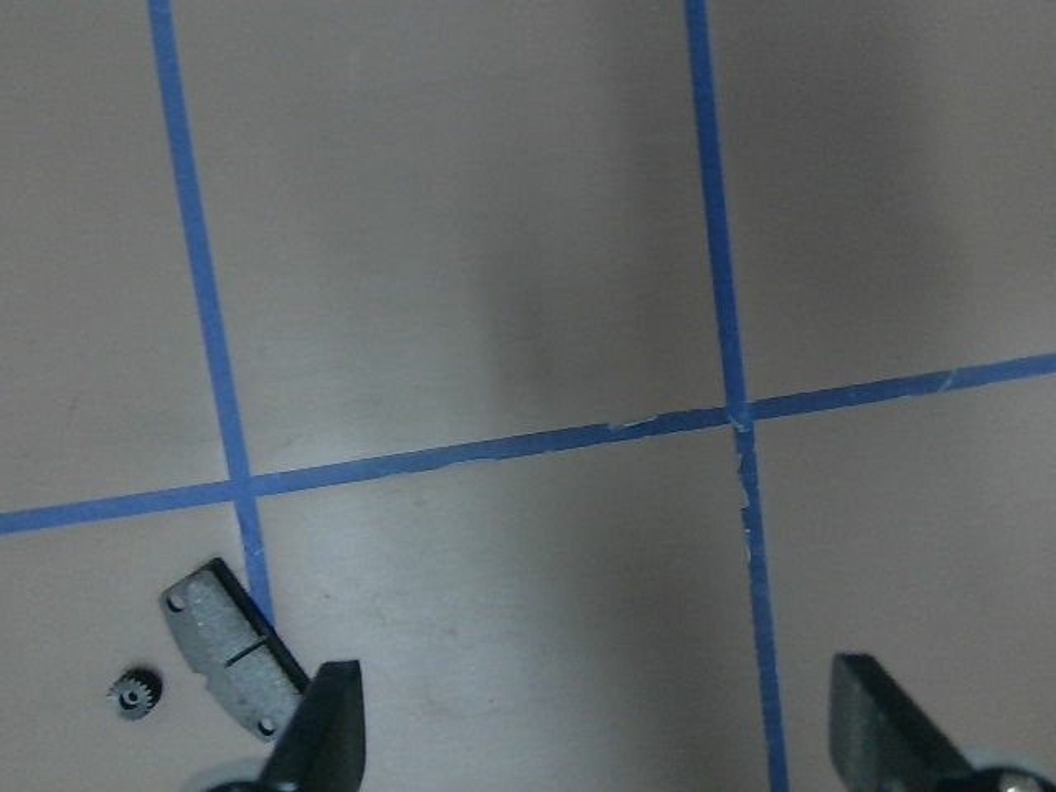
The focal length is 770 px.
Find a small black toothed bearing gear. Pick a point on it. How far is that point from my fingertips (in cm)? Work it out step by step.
Where the fingertips would meet: pixel (591, 673), depth ≈ 16.0 cm
Small black toothed bearing gear: pixel (134, 693), depth ≈ 36.9 cm
Forward = object depth − fingertip depth = 36.9 − 16.0 = 20.9 cm
Right of the fingertips ≈ -20.5 cm
Down from the fingertips ≈ 8.5 cm
Straight-line distance = √(forward² + right² + down²) = √(20.9² + (-20.5)² + 8.5²) = 30.5 cm
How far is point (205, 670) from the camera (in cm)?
36.8
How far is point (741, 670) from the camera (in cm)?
38.5
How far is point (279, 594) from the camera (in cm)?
37.0
